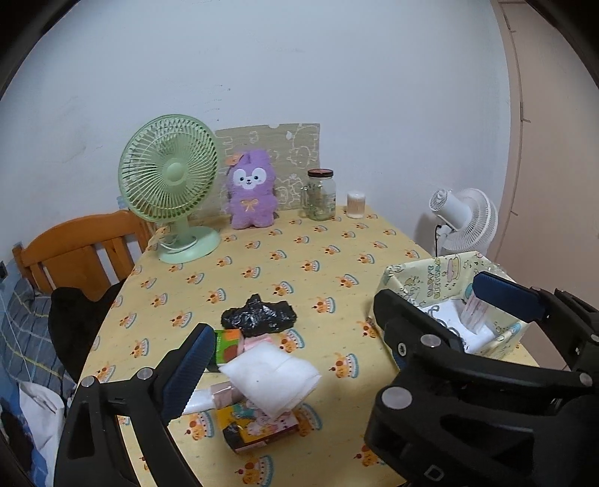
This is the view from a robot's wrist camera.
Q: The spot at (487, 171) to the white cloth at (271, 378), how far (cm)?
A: About 125.9 cm
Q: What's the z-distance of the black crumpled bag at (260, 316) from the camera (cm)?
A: About 29.9 cm
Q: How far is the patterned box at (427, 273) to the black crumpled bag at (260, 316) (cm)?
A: About 23.3 cm
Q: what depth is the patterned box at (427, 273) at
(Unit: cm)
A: About 28.1 cm
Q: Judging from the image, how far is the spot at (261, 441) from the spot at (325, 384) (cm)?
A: About 10.2 cm
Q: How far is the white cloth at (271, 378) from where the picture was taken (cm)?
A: About 20.0 cm
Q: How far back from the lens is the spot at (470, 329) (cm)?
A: About 26.8 cm
